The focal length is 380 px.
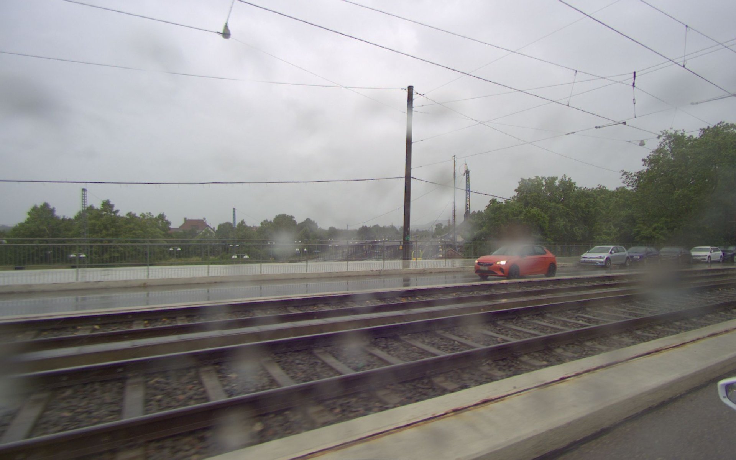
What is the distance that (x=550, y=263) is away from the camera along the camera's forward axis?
1664 centimetres

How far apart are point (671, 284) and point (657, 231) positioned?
4274 centimetres

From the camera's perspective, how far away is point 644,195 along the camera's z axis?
49955 mm

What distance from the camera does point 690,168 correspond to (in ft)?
164

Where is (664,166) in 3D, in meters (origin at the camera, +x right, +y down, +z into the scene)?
(37.86, -8.21, 48.73)

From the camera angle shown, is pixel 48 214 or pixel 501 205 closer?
pixel 501 205

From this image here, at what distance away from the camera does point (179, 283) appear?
13973 millimetres

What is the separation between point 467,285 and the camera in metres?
10.5

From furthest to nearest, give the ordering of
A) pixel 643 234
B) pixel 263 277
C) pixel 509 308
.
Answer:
pixel 643 234 > pixel 263 277 > pixel 509 308

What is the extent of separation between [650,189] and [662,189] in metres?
2.68

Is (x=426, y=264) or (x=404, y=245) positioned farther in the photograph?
(x=404, y=245)

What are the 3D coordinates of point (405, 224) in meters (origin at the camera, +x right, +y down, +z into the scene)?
(2.33, -0.57, 25.42)

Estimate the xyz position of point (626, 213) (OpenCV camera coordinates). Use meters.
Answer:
(34.95, -2.49, 51.57)

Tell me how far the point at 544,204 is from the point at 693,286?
72.2 metres

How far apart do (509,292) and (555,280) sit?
4314mm

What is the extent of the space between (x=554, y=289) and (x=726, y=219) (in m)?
67.1

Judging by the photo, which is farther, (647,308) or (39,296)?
(39,296)

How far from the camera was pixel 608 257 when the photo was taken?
25.6 metres

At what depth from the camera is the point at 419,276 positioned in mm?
19639

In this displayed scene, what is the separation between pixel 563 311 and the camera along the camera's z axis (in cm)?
732

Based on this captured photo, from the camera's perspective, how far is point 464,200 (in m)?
50.7

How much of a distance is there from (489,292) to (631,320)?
120 inches

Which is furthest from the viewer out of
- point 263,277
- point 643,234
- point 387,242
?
point 643,234
